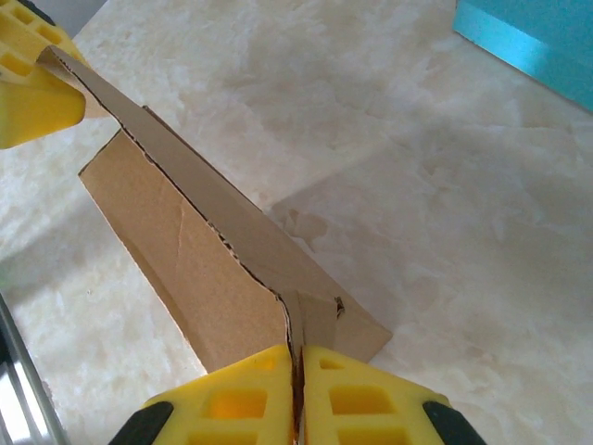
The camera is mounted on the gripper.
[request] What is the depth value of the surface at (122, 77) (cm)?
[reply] About 47.1 centimetres
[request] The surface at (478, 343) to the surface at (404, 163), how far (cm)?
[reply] About 14.4 centimetres
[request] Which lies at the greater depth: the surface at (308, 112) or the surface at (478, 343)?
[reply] The surface at (308, 112)
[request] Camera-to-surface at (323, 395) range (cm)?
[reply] About 6.6 centimetres
